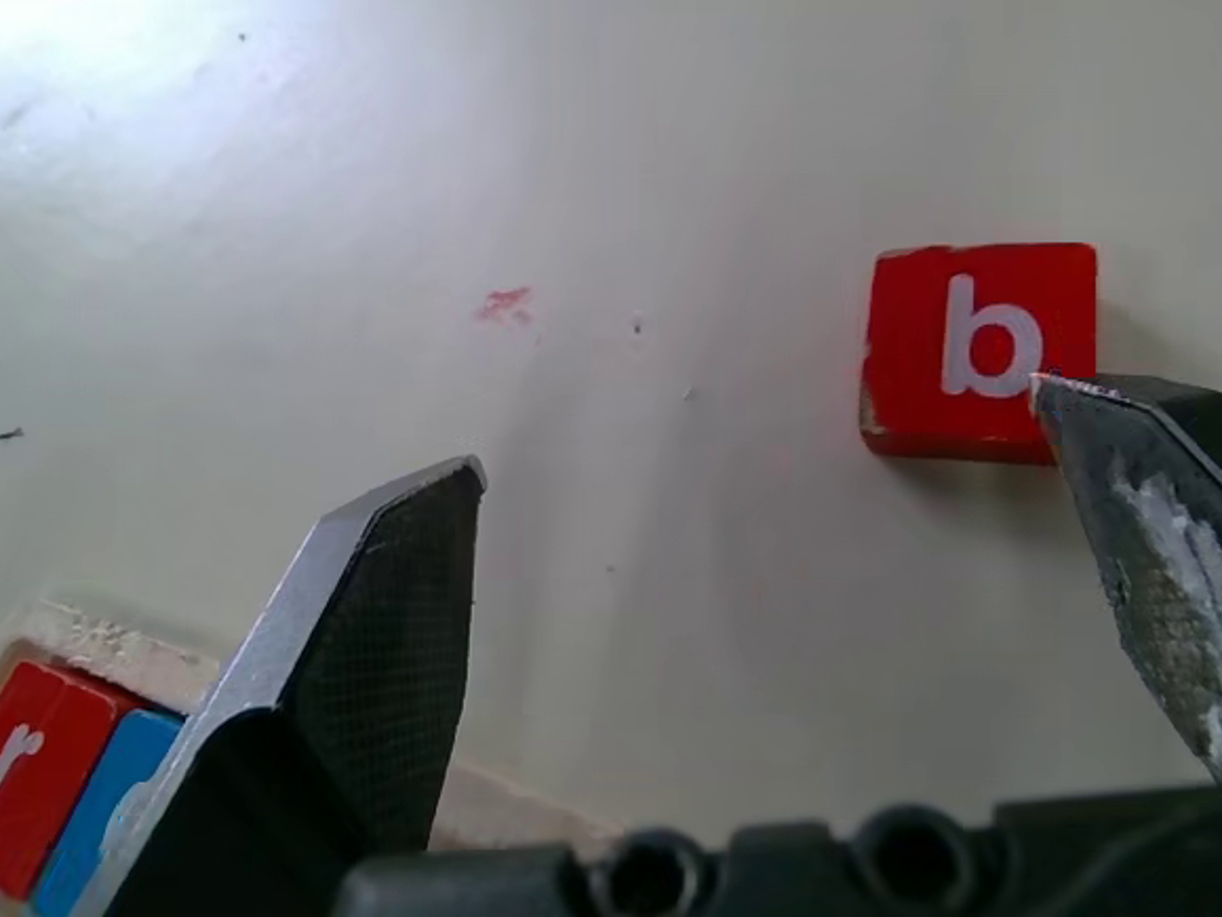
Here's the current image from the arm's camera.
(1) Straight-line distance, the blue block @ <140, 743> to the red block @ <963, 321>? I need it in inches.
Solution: approx 5.6in
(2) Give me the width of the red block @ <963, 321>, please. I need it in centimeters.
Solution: 2.9cm or so.
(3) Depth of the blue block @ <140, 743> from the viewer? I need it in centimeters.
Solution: Close to 13.2cm.
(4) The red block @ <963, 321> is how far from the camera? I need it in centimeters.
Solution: Somewhere near 11.5cm.
